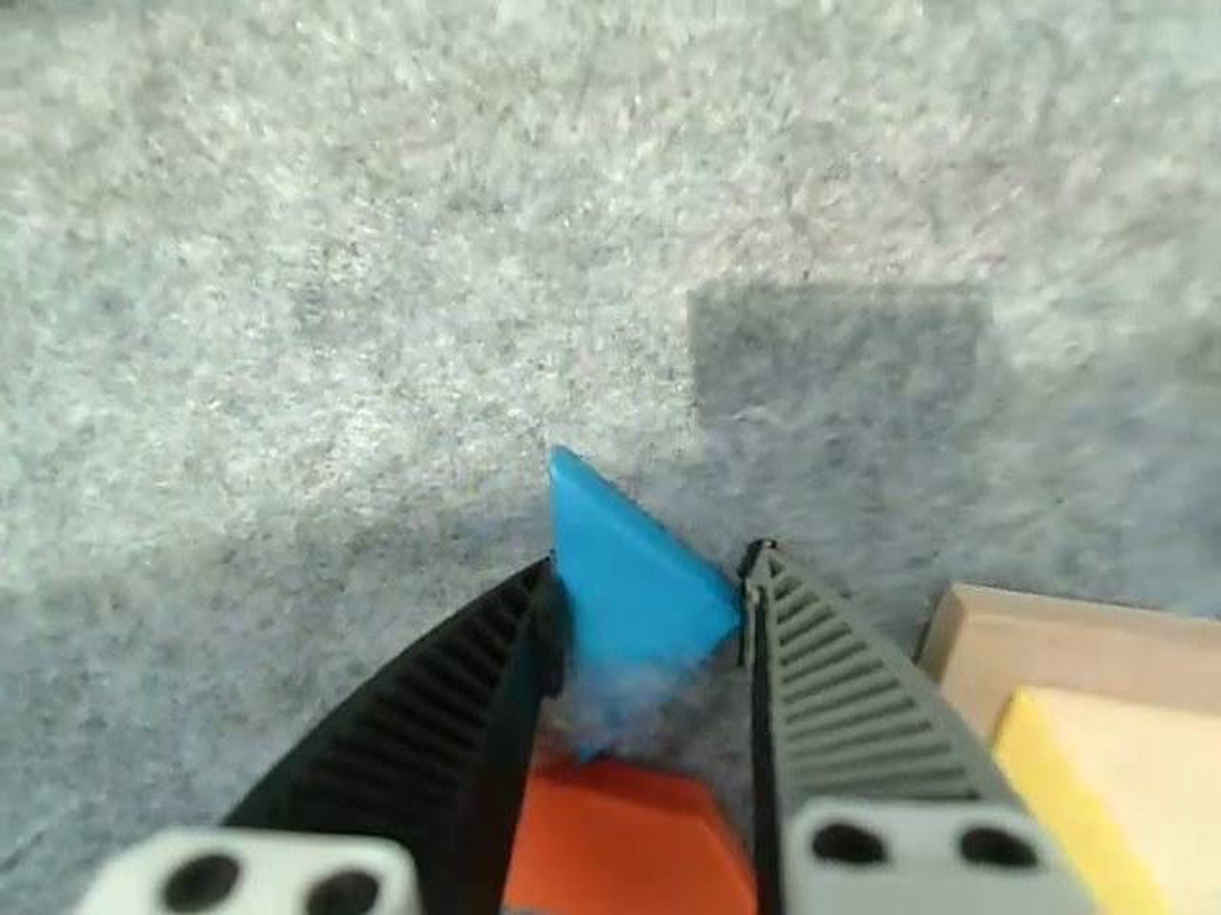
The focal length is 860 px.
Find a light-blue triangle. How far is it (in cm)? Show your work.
Pixel: (651, 605)
Endpoints: (567, 597), (726, 578)
Apparent size = sqrt((726 - 567)^2 + (597 - 578)^2) = 160 px
True size: about 2.2 cm
Distance = focal length * true size / apparent size = 860 * 2.2 / 160 = 11.8 cm
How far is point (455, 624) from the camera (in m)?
0.108
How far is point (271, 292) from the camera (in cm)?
10.5
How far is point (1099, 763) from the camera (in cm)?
12.4
